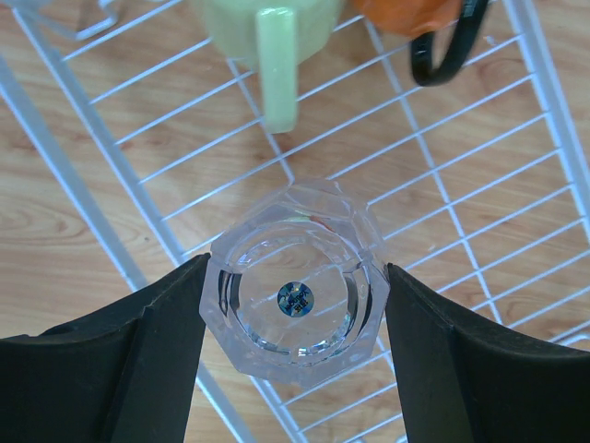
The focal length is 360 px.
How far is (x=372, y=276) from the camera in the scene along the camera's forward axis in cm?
12.8

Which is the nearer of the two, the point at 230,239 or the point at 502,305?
the point at 230,239

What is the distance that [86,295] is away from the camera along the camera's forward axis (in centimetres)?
27.7

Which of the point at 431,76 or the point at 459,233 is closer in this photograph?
the point at 431,76

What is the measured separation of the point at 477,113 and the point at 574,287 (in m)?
0.179

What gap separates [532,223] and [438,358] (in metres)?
0.263

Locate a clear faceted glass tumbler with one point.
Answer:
[293, 300]

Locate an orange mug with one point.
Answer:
(397, 12)

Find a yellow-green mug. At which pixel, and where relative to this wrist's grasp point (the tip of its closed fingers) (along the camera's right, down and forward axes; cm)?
(266, 37), offset (-1.2, -9.0, -1.2)

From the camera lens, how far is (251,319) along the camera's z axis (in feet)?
0.424

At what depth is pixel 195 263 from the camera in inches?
5.36

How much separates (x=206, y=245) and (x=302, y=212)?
0.541ft

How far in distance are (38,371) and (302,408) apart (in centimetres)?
29.8

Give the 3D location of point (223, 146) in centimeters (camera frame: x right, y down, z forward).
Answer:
(-5.7, -5.7, 26.4)

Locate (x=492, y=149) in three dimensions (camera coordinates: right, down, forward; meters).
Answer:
(0.151, -0.059, 0.281)

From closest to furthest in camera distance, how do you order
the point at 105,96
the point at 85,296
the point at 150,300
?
the point at 150,300, the point at 105,96, the point at 85,296

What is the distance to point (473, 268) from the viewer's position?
0.300m

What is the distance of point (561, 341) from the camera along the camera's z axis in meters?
0.320

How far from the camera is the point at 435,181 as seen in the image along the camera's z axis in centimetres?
28.3

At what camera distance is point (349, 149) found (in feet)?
0.893
